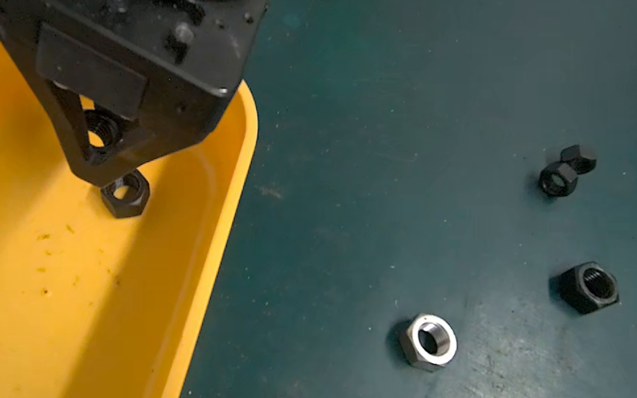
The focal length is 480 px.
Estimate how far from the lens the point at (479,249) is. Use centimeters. It's roughly 30.4 centimeters from the lens.
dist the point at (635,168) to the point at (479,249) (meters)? I'd say 0.136 meters.
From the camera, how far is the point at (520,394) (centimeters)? Maybe 26.7 centimeters.
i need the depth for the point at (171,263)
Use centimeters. Somewhere near 24.3 centimeters.
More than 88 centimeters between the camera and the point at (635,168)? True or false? false
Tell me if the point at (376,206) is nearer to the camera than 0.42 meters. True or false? true
